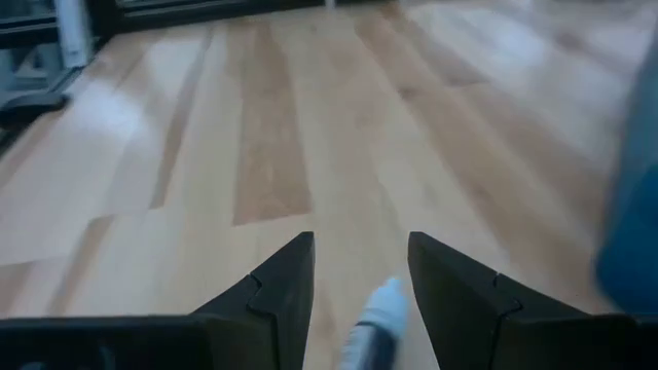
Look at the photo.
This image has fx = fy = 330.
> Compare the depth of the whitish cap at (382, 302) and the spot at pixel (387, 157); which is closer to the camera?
whitish cap at (382, 302)
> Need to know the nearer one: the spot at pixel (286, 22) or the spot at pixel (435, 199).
spot at pixel (435, 199)
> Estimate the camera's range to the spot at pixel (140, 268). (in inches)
6.7
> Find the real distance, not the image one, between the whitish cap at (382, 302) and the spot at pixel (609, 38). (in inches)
14.8
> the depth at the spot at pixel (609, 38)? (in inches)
12.9
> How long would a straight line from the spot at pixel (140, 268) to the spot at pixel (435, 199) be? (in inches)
6.4
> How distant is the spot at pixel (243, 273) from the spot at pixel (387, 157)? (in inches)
4.6
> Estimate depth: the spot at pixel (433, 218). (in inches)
7.1
